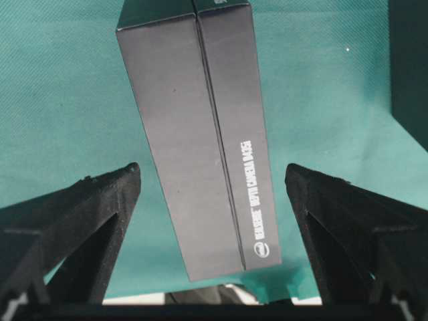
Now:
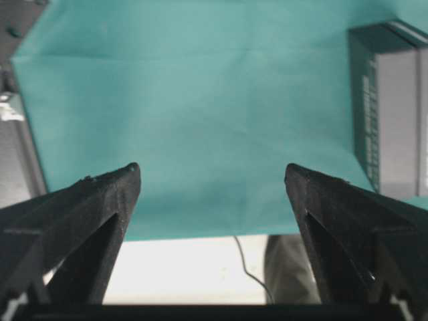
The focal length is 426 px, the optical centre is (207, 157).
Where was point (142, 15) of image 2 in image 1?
out of view
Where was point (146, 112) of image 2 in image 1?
out of view
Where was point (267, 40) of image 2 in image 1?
out of view
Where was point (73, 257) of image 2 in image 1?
on the gripper
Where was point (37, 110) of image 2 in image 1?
out of view
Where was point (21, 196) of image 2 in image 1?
out of view
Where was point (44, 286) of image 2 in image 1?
on the gripper
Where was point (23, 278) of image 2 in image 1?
on the gripper
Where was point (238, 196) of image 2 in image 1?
hidden
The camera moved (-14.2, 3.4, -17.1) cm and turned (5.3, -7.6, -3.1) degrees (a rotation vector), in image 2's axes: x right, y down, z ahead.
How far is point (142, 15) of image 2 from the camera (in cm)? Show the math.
Match in image 1: out of view, so can't triangulate
Estimated depth: about 39.5 cm
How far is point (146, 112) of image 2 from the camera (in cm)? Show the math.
Match in image 1: out of view, so can't triangulate
Estimated depth: about 44.7 cm
